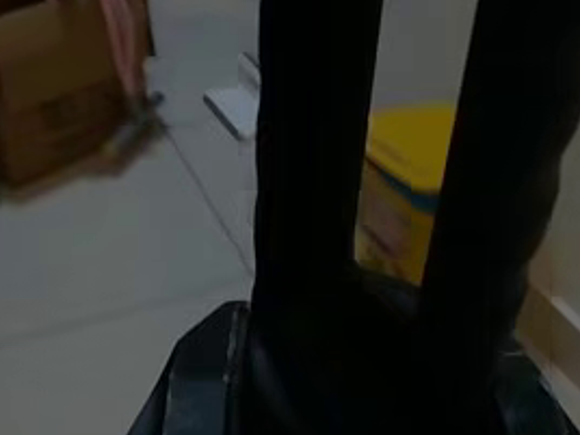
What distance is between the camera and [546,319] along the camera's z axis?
1156 mm

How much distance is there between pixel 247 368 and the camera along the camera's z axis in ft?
0.256

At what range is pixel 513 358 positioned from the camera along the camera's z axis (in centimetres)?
8.8

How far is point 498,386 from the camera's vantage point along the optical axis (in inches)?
3.08

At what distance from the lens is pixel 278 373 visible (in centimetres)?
7.6

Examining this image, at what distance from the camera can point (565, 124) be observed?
6.8cm

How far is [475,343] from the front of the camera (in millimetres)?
69
